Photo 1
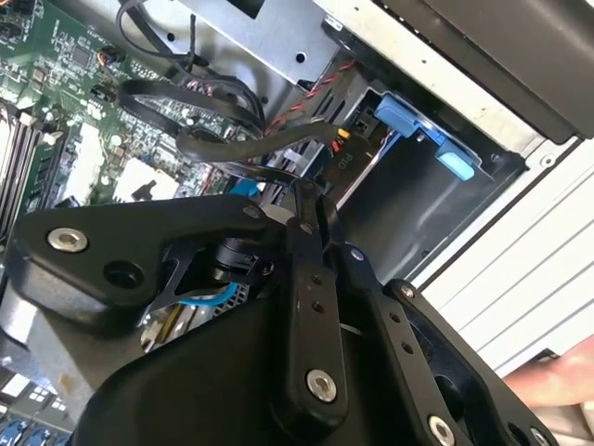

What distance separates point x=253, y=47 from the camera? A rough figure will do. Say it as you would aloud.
nineteen centimetres
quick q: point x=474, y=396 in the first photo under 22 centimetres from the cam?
yes
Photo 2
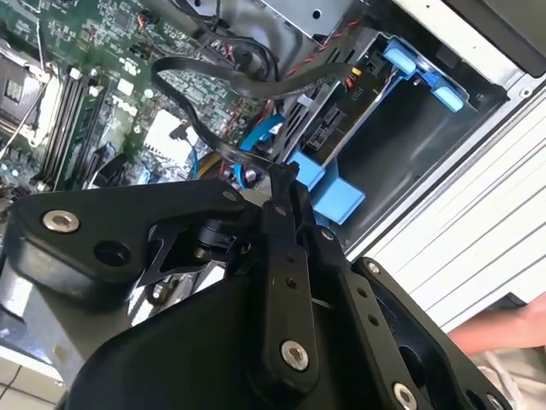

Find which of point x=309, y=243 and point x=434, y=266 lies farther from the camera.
point x=434, y=266
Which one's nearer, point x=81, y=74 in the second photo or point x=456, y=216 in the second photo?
point x=81, y=74 in the second photo
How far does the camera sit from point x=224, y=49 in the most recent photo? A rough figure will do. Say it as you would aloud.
twenty-nine centimetres
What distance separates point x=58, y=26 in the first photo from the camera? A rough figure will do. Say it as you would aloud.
twenty-seven centimetres
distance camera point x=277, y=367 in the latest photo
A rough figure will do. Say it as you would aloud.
six centimetres
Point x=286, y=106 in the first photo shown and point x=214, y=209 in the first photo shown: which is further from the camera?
point x=286, y=106 in the first photo shown
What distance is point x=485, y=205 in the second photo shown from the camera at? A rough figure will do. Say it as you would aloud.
thirty-six centimetres
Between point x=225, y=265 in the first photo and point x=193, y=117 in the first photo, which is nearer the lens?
point x=225, y=265 in the first photo
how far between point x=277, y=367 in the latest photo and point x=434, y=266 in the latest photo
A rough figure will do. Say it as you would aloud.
forty-one centimetres
